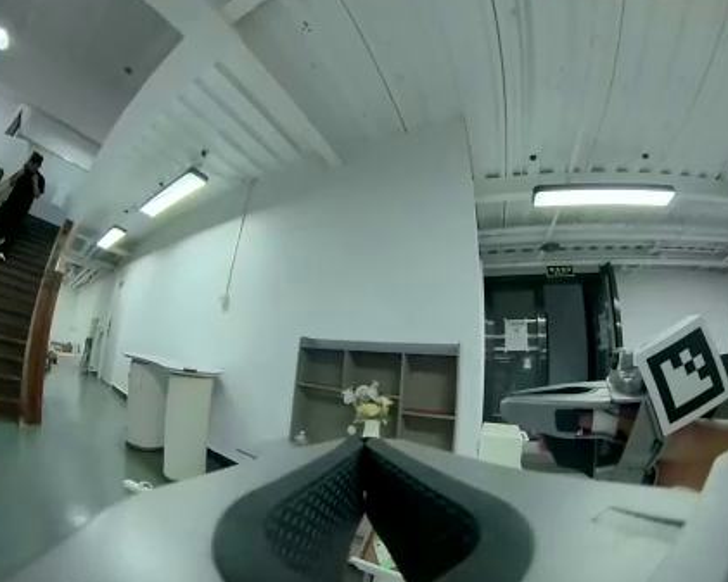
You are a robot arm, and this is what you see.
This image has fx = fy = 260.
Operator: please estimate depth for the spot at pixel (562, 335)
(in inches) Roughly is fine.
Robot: I'd say 121 inches.
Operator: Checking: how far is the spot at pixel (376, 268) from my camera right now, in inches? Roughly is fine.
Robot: Approximately 60 inches.
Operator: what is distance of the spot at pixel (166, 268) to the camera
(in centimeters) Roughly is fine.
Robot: About 279 centimeters.
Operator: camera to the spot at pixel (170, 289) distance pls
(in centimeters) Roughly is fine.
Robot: Depth: 259 centimeters.
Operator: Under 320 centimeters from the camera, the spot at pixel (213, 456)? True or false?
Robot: True
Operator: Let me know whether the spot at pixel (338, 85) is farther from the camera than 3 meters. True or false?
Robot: False
